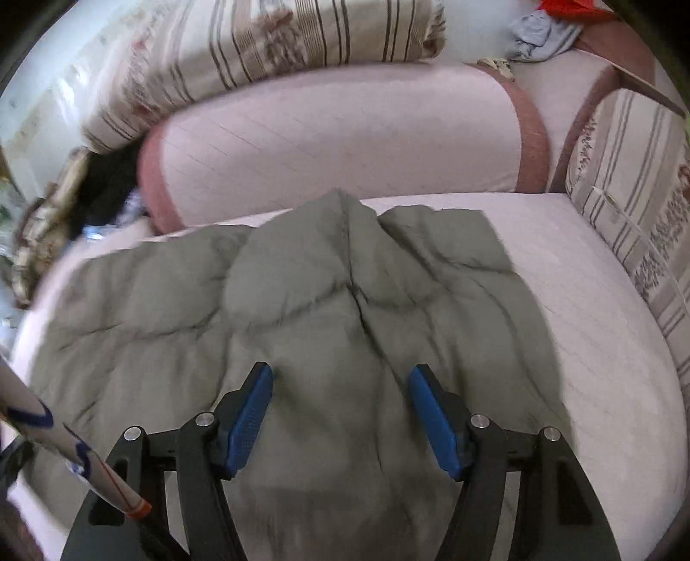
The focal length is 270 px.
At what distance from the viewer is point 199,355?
14.0 centimetres

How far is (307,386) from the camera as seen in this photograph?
0.122 meters

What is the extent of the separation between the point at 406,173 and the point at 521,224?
198 millimetres

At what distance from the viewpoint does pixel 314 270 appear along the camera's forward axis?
0.166m

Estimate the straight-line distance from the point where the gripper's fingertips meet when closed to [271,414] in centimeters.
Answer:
4.2

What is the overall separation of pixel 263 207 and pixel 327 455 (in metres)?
0.399

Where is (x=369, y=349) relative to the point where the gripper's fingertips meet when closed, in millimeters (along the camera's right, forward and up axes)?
(14, 6, 9)

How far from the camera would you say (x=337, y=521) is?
8.5 cm

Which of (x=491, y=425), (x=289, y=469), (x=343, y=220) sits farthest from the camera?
(x=343, y=220)

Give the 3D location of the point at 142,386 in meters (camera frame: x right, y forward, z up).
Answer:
(-0.127, 0.127, -0.057)

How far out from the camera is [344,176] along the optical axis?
1.245ft

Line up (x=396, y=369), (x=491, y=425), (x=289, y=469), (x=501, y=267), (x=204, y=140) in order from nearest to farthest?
(x=491, y=425), (x=289, y=469), (x=396, y=369), (x=501, y=267), (x=204, y=140)

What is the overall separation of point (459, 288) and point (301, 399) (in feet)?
0.355

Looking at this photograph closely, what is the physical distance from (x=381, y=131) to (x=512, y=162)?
244mm

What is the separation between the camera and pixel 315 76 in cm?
31.5

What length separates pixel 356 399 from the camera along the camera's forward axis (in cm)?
11.9

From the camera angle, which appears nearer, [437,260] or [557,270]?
[437,260]

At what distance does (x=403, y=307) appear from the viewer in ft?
0.499

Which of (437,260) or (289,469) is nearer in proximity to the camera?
(289,469)

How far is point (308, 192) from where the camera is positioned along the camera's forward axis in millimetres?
397

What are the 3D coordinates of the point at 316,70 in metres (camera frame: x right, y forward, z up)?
(-0.040, 0.318, 0.376)

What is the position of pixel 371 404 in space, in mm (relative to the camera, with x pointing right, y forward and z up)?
(15, 118, -51)

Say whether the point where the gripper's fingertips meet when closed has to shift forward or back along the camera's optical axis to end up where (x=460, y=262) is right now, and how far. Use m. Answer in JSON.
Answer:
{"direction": "forward", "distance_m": 0.029}

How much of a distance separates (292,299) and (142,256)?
0.169 meters

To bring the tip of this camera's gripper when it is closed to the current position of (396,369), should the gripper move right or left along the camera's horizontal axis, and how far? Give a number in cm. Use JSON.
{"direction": "right", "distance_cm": 2.7}

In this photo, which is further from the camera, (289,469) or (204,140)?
(204,140)

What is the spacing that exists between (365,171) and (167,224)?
377 millimetres
